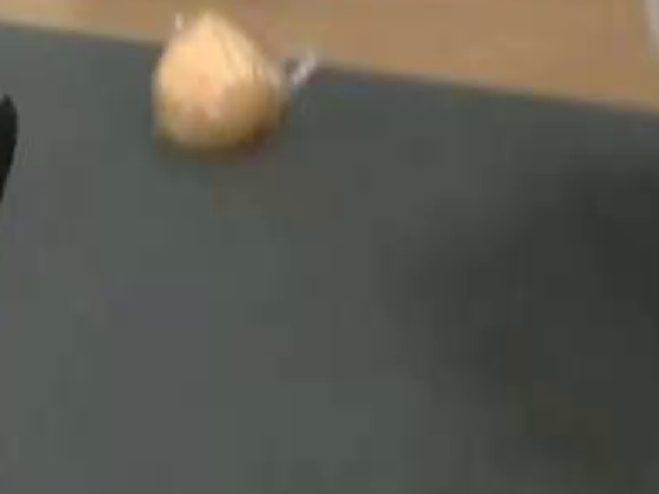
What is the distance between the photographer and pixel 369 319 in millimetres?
395

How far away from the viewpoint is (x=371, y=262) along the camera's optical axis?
1.412ft

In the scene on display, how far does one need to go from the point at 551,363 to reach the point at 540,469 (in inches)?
2.15

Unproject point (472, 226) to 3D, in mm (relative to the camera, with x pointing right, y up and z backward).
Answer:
(77, 9, -453)

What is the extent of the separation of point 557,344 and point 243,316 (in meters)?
0.14

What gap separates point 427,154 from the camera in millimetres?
514

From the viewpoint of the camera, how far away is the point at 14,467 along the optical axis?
1.084ft

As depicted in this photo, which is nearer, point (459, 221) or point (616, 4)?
point (459, 221)

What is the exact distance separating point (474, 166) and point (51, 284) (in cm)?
25.0

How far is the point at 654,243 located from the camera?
1.431ft

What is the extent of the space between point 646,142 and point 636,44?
151 mm

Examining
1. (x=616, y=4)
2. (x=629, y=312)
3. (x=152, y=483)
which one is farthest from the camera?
(x=616, y=4)

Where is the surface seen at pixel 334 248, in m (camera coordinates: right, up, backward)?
(0.002, 0.000, -0.439)

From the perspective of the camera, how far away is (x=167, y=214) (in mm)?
468

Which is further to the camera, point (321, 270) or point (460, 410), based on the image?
point (321, 270)

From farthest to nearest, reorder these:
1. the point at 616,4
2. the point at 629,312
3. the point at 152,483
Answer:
the point at 616,4 > the point at 629,312 > the point at 152,483

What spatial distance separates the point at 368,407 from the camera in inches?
13.83

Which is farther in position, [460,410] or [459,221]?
[459,221]

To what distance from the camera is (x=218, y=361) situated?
1.228 feet

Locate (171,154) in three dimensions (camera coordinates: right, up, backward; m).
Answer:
(-0.102, 0.045, -0.520)

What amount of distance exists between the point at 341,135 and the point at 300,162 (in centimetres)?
4.0

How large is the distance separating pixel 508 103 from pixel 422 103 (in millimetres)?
59

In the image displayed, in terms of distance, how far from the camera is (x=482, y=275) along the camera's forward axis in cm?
41.9
